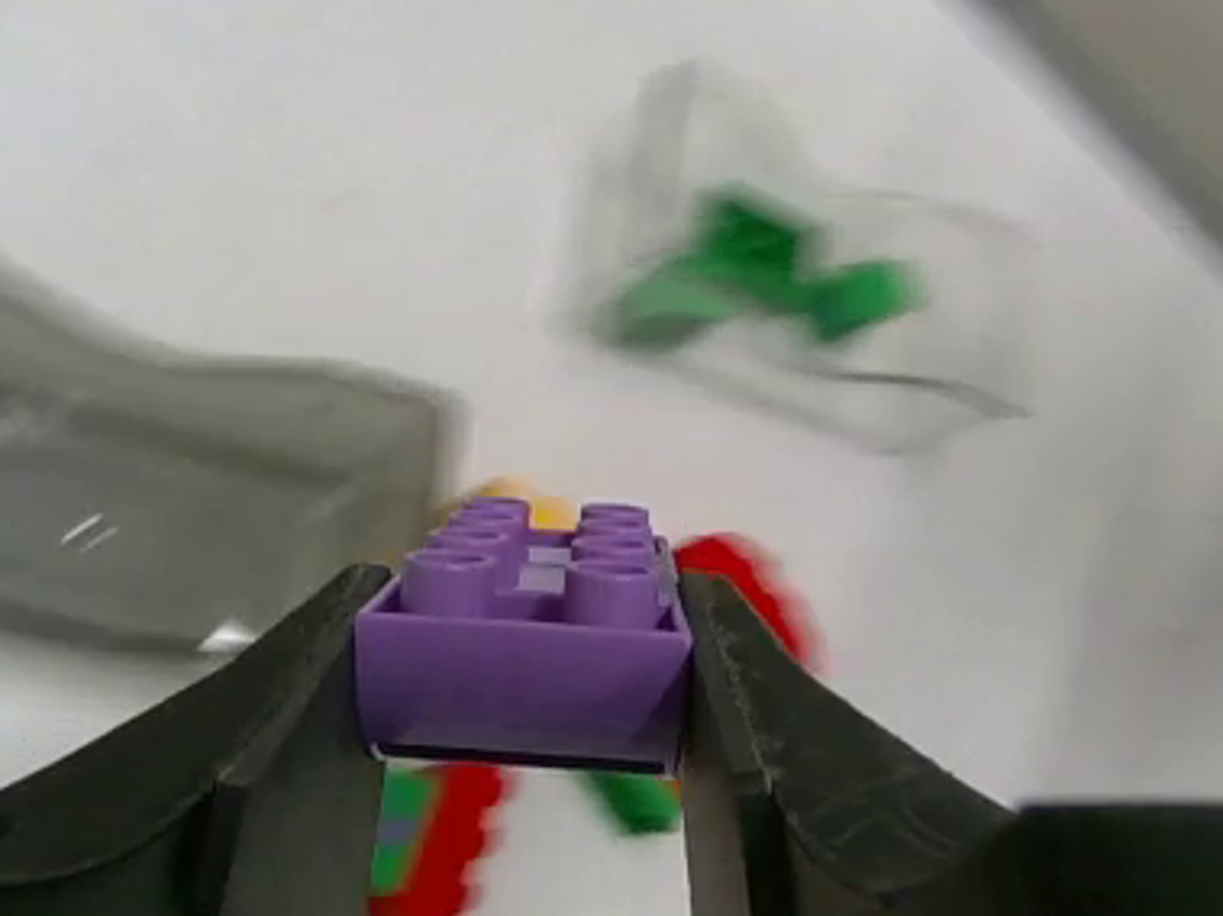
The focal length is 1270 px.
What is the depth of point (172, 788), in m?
0.083
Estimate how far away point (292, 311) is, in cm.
41.2
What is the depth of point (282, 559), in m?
0.386
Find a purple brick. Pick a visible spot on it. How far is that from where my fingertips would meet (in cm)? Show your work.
Where the fingertips would meet: pixel (533, 600), depth ≈ 14.9 cm
Purple brick: pixel (514, 646), depth ≈ 12.1 cm
Forward = object depth − fingertip depth = 12.1 − 14.9 = -2.8 cm
Right of the fingertips ≈ -0.1 cm
Down from the fingertips ≈ 0.1 cm
Total distance = √(forward² + right² + down²) = √((-2.8)² + (-0.1)² + 0.1²) = 2.8 cm
